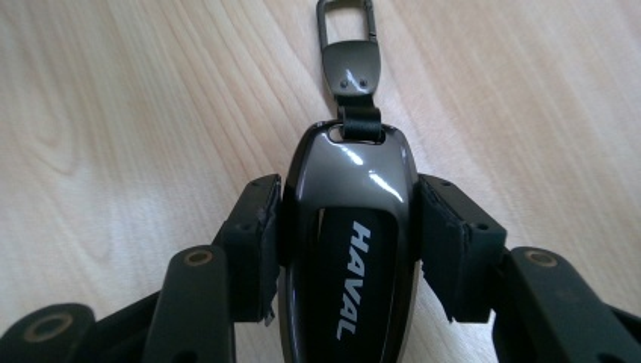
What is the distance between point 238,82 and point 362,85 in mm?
48

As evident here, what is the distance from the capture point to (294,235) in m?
0.086

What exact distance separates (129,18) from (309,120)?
8.4 centimetres

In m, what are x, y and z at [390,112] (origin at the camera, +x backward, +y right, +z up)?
(-0.123, 0.026, 0.026)

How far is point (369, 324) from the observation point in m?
0.084

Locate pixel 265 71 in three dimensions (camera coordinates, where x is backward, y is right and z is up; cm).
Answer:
(-12.7, -2.1, 4.2)

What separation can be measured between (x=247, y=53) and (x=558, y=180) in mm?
125

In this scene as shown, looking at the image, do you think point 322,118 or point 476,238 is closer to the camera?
point 476,238

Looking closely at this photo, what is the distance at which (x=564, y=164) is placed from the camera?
0.389 ft

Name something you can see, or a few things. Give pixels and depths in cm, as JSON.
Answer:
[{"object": "dark grey car key fob", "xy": [351, 227], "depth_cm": 8.4}]

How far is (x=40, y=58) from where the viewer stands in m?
0.131

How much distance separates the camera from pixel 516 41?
4.85 inches

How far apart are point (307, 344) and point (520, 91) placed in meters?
0.115

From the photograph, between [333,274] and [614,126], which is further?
[614,126]

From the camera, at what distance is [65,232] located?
0.125 metres

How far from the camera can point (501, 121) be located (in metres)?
0.121

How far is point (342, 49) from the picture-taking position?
4.69 inches
